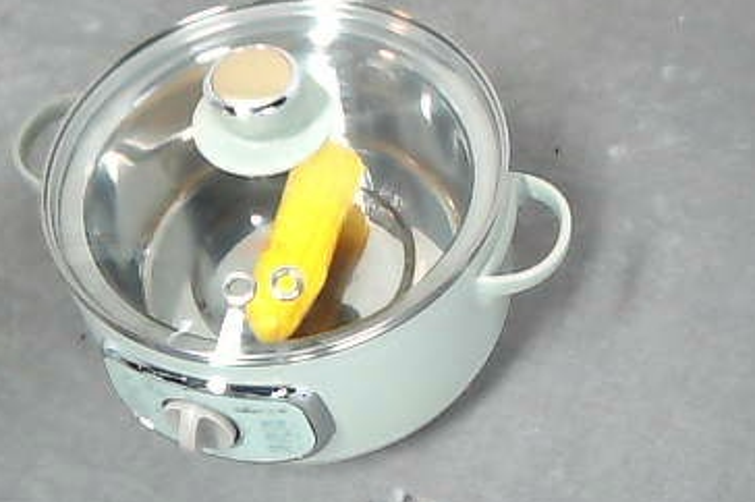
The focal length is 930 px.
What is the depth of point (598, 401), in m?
0.546
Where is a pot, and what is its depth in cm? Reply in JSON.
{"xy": [171, 160], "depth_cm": 54.6}
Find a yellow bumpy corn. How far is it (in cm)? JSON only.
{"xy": [318, 187], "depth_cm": 52.5}
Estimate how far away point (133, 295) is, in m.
0.514
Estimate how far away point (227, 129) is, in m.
0.438
